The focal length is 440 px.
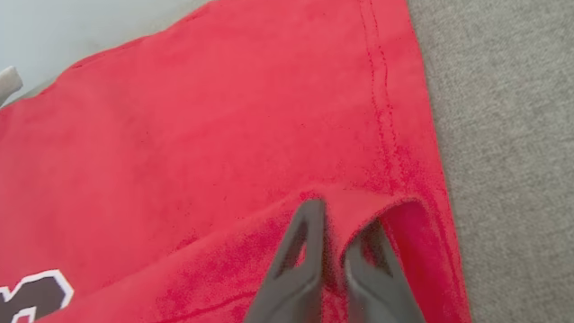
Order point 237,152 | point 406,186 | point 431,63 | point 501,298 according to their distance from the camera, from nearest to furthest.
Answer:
point 501,298 < point 406,186 < point 431,63 < point 237,152

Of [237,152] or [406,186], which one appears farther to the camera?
[237,152]

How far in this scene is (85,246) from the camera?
0.188 metres

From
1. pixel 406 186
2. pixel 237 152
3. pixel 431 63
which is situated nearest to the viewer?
pixel 406 186

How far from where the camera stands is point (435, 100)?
0.140 meters

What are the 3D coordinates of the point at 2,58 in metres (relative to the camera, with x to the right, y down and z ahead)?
(-0.279, -0.101, 0.478)

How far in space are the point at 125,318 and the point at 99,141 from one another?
10.4 centimetres

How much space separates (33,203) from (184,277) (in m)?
0.124

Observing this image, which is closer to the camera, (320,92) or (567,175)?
(567,175)

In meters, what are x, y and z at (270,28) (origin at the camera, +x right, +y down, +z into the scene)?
(-0.007, -0.059, 0.202)

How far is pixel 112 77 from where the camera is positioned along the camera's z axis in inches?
9.49

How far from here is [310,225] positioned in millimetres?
96

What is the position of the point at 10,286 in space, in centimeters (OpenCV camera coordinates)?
(-11.8, 5.4, 19.9)

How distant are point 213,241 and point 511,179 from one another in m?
0.092

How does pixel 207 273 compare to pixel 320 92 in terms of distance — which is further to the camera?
pixel 320 92

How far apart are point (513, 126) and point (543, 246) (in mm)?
38

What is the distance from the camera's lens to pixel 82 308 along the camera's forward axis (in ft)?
0.504

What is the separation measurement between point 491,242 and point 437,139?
0.124 ft

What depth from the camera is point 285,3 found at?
20.6 cm

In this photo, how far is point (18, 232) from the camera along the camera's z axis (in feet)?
0.716

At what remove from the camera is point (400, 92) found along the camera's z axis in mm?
143

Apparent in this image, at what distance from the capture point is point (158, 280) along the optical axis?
0.467 ft

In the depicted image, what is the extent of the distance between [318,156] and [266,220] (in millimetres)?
29
